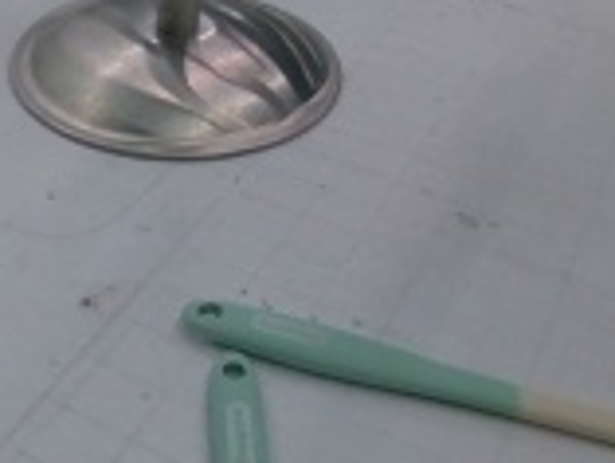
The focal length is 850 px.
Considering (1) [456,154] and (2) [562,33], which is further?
(2) [562,33]

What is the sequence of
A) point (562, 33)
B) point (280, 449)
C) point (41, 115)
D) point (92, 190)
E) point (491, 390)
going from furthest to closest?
point (562, 33)
point (41, 115)
point (92, 190)
point (491, 390)
point (280, 449)

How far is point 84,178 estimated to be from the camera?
324 mm

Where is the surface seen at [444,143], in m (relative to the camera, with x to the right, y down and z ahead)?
(0.056, -0.036, 0.370)

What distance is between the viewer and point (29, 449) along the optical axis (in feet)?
0.75

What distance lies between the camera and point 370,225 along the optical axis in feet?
1.06

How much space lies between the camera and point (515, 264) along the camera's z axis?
315 millimetres

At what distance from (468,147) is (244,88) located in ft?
0.32

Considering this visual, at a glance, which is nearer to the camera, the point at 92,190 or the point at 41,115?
the point at 92,190

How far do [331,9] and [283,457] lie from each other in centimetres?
27.5

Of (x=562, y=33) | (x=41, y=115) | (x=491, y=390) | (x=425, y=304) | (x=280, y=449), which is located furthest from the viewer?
(x=562, y=33)

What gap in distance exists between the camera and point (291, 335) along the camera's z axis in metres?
0.27

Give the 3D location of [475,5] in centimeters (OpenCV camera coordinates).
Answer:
(8.6, -11.6, 47.0)

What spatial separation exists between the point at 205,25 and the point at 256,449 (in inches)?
9.28

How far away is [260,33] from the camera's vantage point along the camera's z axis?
0.41 m

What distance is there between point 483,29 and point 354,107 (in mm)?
108

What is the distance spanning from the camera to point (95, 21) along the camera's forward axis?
0.40 m

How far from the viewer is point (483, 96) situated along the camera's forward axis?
401 millimetres

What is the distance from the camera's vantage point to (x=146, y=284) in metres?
0.28

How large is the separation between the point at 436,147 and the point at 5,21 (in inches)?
8.41

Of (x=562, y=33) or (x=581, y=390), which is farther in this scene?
(x=562, y=33)

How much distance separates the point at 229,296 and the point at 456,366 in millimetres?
77

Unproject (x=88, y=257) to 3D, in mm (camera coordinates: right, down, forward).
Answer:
(-76, 9, 290)
